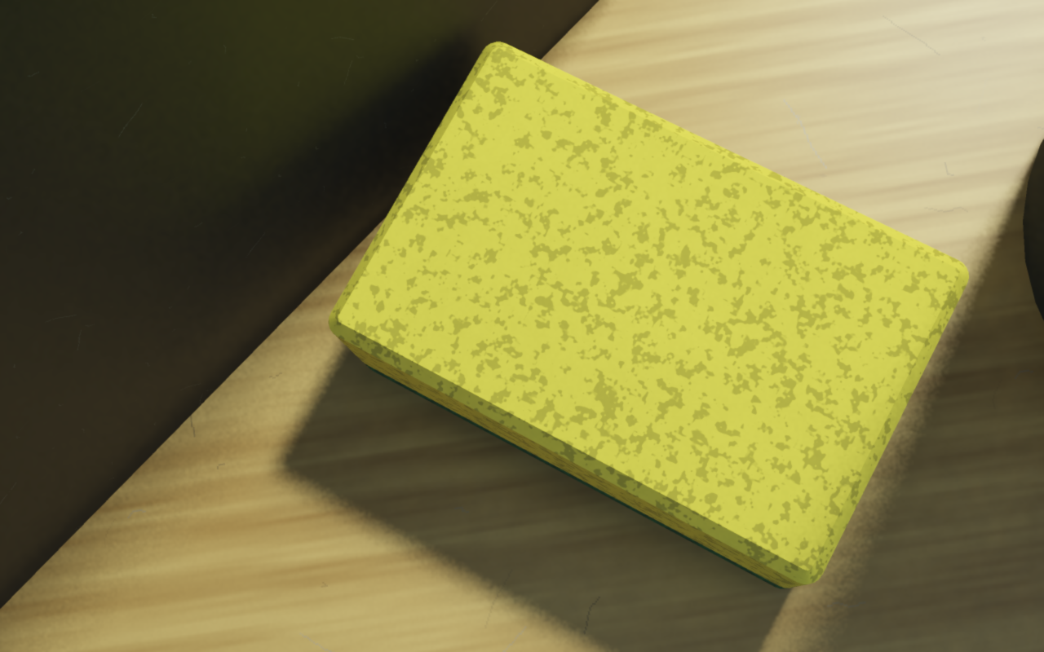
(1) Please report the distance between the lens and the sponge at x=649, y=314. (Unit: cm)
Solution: 20.9
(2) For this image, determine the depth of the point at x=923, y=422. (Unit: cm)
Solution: 23.6
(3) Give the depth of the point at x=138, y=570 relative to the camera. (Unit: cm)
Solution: 24.2
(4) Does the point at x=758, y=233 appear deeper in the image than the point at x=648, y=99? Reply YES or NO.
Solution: NO
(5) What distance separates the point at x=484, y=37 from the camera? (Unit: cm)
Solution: 22.8
